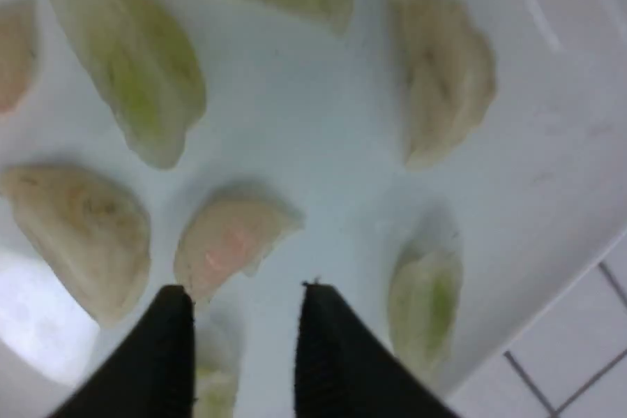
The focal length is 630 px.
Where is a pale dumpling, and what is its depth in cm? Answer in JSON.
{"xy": [81, 220], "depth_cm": 18.7}
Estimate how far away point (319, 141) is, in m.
0.201
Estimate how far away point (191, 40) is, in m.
0.186
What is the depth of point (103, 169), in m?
0.195
